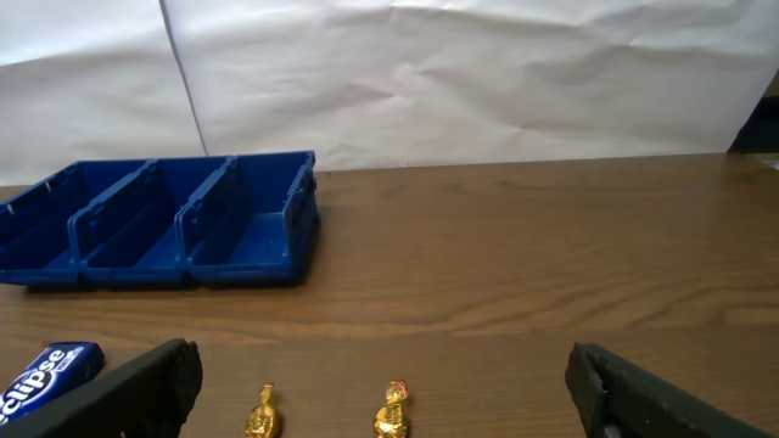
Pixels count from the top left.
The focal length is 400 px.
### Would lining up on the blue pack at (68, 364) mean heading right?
Nope.

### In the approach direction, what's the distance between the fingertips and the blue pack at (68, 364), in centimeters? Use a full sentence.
Ignoring sideways offset, the blue pack at (68, 364) is ahead of the fingertips along the tool axis by 12.6 centimeters.

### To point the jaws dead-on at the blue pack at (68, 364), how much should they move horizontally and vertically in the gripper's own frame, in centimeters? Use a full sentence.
In the end effector's frame, pointing the fingers straight at the blue pack at (68, 364) calls for a shift of 23.4 centimeters left and 15.2 centimeters down.

